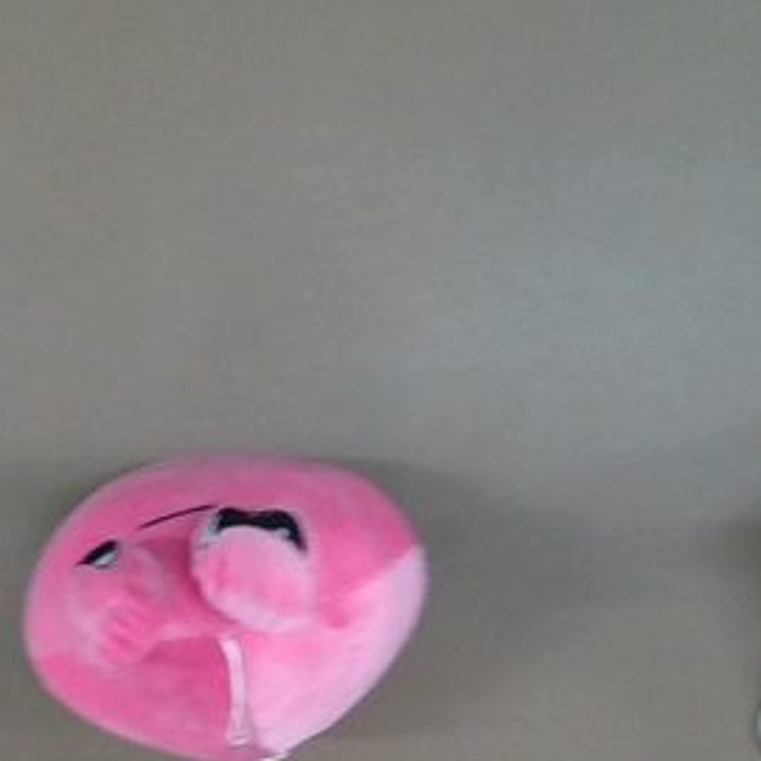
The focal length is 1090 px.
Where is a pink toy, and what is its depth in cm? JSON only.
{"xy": [220, 605], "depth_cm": 43.1}
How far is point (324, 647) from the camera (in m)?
0.47
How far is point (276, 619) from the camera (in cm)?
43.8
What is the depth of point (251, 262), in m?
0.58
